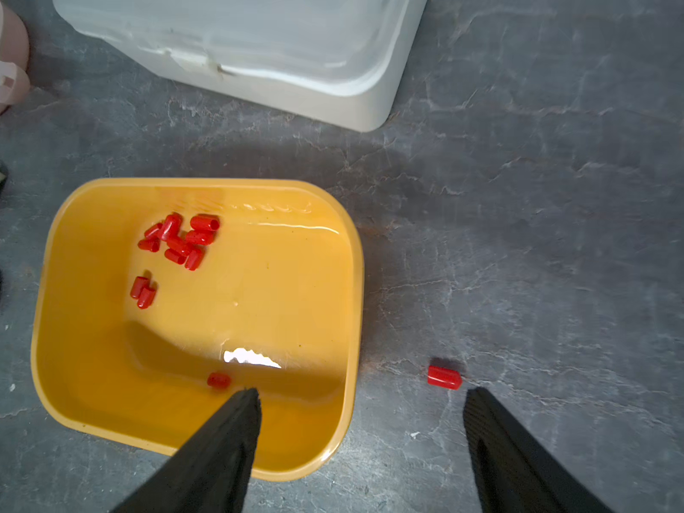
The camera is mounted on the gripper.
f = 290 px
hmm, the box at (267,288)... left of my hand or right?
Easy: left.
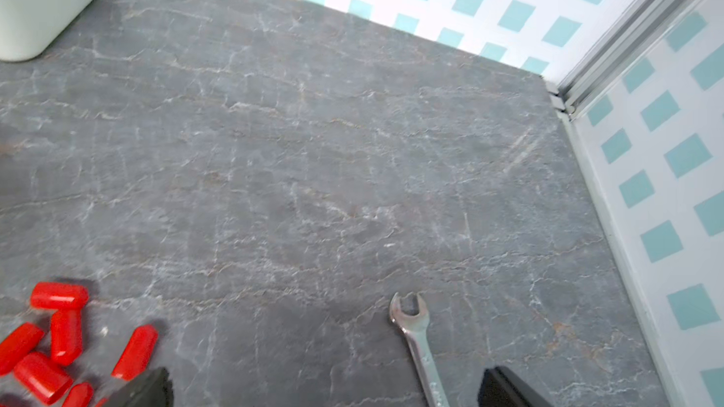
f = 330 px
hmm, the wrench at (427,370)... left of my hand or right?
Easy: right.
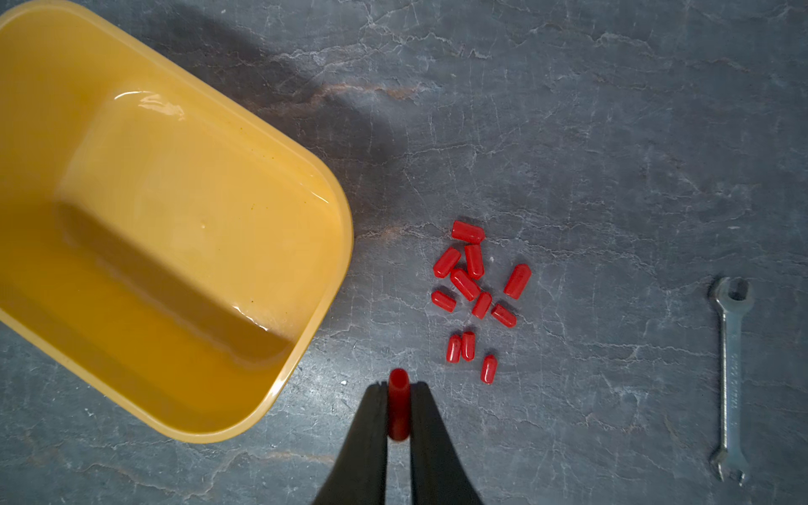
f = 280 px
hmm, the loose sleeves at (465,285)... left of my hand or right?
Easy: right.
